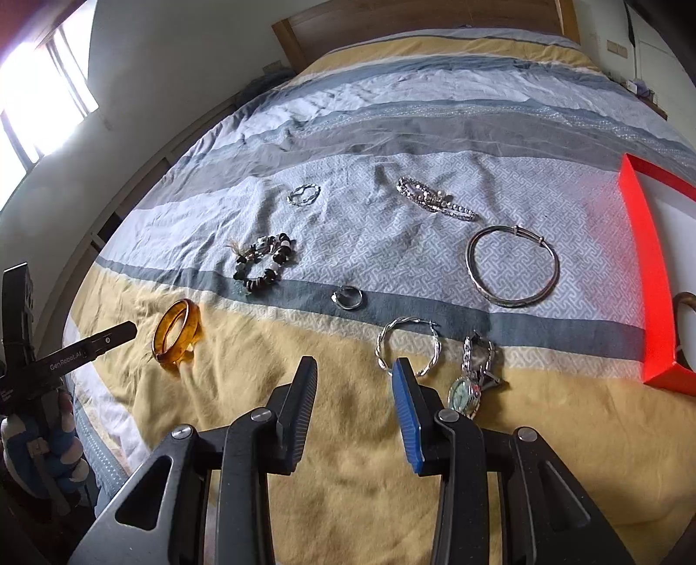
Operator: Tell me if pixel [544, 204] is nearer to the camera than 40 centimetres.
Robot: Yep
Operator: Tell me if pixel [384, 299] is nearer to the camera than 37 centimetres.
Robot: Yep
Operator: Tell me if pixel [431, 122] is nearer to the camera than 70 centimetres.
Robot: Yep
